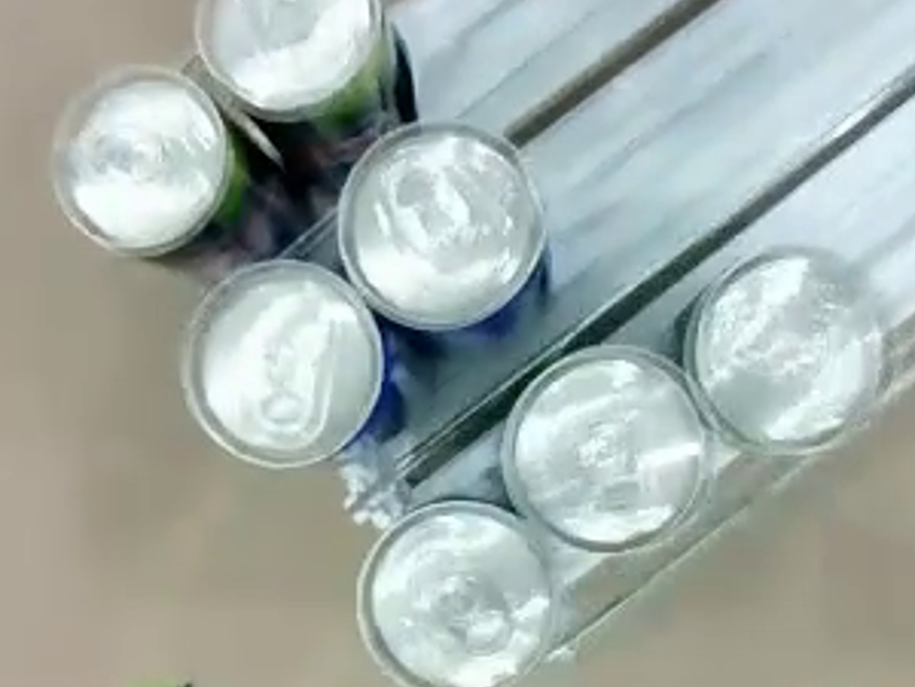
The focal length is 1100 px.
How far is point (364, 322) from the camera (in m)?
0.270
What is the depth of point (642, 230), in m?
0.401
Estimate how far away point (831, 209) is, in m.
0.397
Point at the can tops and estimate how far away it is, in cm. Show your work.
Location: (449, 224)
Opposite edges: (442, 126), (442, 334)
Size in the image = 334 - 126 = 208 px
True size ≈ 5.3 cm
Distance from the camera = focal length × true size / size in the image = 1100 × 5.3 / 208 = 28.0 cm
